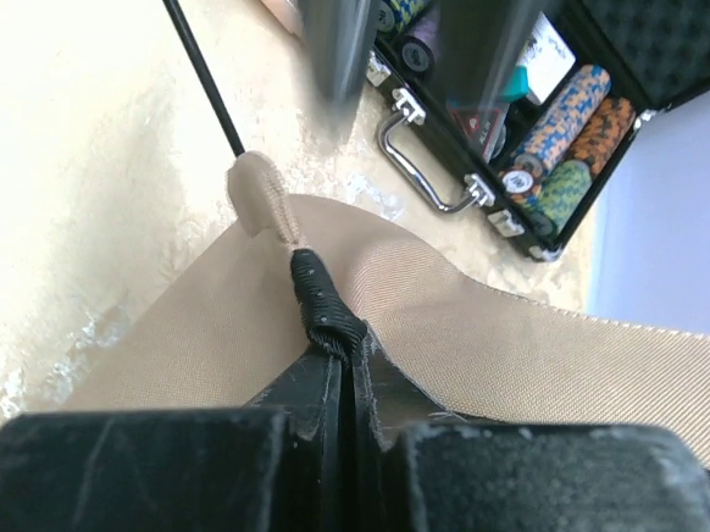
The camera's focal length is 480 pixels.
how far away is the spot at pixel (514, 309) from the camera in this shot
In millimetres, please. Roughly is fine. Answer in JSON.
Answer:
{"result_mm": 168}
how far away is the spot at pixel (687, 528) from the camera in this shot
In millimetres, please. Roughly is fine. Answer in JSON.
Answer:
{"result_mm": 29}
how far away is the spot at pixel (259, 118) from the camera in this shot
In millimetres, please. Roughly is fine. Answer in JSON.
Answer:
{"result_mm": 378}
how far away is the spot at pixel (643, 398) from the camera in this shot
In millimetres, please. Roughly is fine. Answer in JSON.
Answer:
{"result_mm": 136}
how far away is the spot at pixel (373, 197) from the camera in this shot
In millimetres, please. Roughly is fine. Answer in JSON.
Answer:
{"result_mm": 413}
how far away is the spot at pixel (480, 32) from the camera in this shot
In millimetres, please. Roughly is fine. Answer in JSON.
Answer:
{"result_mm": 86}
